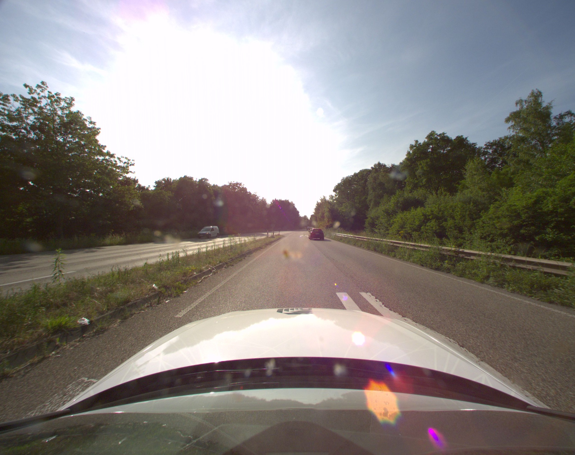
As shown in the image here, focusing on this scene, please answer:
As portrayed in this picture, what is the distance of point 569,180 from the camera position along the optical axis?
1284cm

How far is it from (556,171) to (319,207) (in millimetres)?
61989

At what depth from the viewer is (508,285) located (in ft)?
17.3

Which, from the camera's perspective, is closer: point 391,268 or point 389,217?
point 391,268

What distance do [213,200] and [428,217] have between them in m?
39.9

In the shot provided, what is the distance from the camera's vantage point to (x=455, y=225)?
57.2 feet

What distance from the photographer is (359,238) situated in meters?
18.5

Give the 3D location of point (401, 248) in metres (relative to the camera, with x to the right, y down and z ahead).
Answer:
(5.40, 1.07, 10.56)

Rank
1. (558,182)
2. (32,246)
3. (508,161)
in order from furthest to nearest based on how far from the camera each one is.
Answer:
(508,161) > (32,246) > (558,182)

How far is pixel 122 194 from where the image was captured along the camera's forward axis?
937 inches

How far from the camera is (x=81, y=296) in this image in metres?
4.08

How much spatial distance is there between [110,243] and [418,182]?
136 ft

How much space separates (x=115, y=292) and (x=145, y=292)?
675 mm

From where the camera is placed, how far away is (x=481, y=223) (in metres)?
14.7

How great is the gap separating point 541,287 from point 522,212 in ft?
34.2

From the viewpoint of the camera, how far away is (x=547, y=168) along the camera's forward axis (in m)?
15.5

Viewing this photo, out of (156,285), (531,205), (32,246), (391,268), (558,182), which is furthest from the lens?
(32,246)

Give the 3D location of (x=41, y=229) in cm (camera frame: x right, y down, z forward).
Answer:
(-2550, 37, 2198)

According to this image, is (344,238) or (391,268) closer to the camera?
(391,268)

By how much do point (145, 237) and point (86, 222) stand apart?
717 centimetres

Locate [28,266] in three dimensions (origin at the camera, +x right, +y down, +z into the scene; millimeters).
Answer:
(-11118, 1663, 9108)

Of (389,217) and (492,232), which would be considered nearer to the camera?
(492,232)

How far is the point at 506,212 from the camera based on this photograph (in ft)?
41.9
